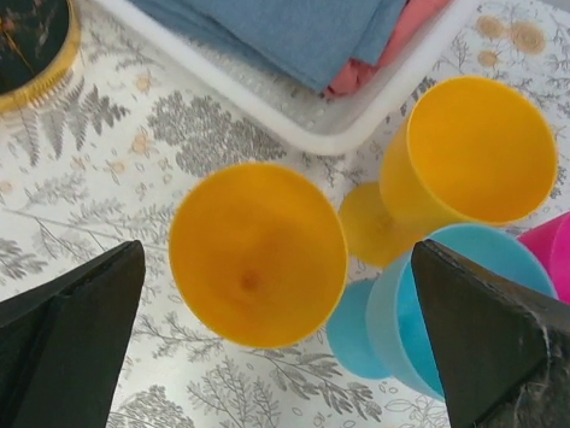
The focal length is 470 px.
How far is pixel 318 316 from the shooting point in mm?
214

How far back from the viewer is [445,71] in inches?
17.79

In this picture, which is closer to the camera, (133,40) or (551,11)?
(133,40)

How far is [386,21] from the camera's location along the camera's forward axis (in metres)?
0.349

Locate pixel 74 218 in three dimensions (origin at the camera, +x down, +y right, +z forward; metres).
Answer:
(0.004, -0.167, 0.371)

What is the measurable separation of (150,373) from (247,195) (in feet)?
0.599

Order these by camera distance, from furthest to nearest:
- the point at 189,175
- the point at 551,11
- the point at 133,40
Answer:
the point at 551,11, the point at 133,40, the point at 189,175

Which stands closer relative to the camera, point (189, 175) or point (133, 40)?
point (189, 175)

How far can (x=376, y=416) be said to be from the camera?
0.360 m

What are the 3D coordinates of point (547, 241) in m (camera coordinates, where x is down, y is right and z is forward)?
(0.014, 0.133, 0.238)

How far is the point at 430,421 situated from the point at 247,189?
0.247 meters

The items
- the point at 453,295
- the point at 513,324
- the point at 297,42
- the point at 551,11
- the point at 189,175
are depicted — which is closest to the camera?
the point at 513,324

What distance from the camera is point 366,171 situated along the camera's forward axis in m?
0.413

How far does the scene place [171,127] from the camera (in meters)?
0.402

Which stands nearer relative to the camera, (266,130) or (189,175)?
(266,130)

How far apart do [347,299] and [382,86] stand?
0.167 metres

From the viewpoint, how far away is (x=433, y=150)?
0.943 ft

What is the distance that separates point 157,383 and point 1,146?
0.749ft

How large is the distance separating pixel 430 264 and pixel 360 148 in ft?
0.965

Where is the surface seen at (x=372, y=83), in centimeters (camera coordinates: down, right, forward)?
(-10.6, 7.1, 37.8)

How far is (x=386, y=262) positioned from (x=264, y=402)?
144 millimetres

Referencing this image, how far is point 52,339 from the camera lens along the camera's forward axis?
91 mm

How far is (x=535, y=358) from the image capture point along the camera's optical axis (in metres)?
0.080
